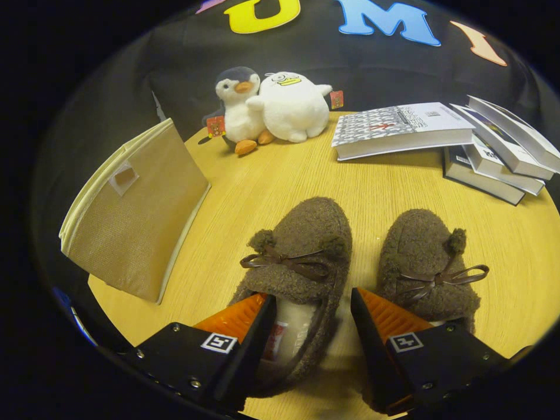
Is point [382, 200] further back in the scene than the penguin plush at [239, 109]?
Nope.
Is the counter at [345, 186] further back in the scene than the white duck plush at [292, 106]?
Nope.
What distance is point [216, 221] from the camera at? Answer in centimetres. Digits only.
29.8
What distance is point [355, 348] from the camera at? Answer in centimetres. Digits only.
12.4
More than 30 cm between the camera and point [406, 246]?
Nope.
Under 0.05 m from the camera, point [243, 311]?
Nope.
